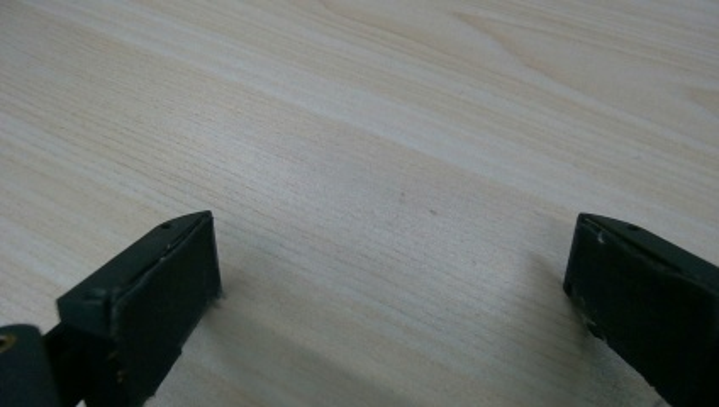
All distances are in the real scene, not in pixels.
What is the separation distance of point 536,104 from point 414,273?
0.252 feet

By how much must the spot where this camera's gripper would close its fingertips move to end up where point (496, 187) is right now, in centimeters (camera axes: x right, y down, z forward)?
(3.4, -1.1, 0.2)

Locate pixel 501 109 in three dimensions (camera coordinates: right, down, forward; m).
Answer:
(0.049, -0.033, 0.128)

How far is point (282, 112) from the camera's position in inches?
5.00

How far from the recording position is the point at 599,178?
115 millimetres

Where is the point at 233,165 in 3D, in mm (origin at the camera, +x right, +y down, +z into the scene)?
(-40, -12, 117)

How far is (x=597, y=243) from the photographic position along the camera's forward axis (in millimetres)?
76

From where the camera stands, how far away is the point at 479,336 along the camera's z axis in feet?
0.309

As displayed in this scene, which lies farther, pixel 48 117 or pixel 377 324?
pixel 48 117

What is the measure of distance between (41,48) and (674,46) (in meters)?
0.245

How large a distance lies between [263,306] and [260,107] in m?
0.068

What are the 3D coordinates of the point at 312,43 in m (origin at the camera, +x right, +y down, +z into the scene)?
(-0.018, -0.062, 0.142)

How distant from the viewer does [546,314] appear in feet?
0.318

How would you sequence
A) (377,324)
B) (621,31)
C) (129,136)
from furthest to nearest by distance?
(621,31), (129,136), (377,324)

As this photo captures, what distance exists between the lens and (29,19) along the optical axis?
0.489 feet

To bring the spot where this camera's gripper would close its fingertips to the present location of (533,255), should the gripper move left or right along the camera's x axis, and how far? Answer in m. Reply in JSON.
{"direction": "right", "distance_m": 0.041}

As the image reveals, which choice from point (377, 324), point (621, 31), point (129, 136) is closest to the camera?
point (377, 324)

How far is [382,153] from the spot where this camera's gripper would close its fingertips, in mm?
24

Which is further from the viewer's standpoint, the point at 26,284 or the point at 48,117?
the point at 48,117

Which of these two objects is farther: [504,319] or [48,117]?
[48,117]

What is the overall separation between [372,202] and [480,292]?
1.56 inches

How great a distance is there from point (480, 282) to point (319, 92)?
0.272ft

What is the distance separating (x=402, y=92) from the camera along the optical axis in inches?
5.16

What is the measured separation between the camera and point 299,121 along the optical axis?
0.125 metres

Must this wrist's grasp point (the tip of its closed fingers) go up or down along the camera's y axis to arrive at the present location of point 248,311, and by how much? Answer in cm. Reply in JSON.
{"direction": "down", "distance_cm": 2.2}

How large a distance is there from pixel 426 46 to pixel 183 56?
93 millimetres

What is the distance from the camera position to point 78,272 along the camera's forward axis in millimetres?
101
